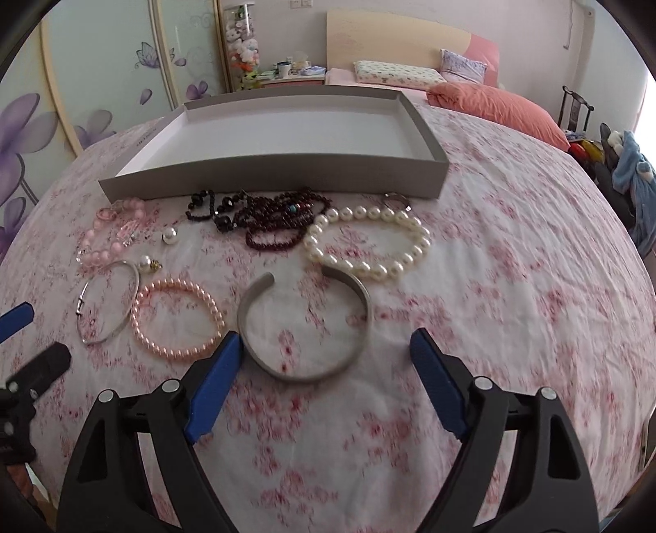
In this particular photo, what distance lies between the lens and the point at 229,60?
1.411 metres

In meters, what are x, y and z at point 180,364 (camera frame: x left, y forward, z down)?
(0.078, 0.110, 0.052)

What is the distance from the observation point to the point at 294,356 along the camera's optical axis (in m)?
0.115

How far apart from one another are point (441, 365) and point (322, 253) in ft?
0.302

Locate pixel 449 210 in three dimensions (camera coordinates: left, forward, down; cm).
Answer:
(-9.4, 17.5, -4.3)

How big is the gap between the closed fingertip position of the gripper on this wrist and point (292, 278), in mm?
38

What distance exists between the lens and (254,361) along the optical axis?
0.112m

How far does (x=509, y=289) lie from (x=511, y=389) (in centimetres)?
6.6

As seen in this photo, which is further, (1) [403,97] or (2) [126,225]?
(1) [403,97]

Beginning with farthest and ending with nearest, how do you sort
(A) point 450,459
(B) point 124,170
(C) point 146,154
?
(C) point 146,154, (B) point 124,170, (A) point 450,459

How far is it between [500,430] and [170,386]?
10.1 centimetres

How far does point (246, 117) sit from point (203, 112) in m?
0.083

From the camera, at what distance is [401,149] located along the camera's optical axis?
0.741ft

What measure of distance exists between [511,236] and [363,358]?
0.152 metres

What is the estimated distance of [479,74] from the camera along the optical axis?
1325 millimetres

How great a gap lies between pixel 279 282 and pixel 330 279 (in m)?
0.029

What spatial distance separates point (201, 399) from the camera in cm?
6.6

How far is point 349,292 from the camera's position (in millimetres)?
135

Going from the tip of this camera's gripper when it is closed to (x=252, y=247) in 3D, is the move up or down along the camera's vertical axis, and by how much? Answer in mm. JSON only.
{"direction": "up", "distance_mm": 48}

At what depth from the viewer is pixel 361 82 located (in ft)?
4.395

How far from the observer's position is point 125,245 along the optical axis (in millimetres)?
159

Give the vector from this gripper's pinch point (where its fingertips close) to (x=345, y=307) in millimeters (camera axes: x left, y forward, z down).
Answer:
(-8, 1, -15)

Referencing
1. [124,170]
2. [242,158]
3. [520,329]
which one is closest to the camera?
[520,329]

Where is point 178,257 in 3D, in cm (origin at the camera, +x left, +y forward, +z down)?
(10.1, 15.1, -0.6)

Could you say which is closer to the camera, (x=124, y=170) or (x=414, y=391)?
(x=414, y=391)

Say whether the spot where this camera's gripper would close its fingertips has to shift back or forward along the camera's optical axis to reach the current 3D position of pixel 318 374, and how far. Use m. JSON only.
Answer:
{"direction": "back", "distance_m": 0.021}

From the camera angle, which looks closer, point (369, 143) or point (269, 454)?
point (269, 454)
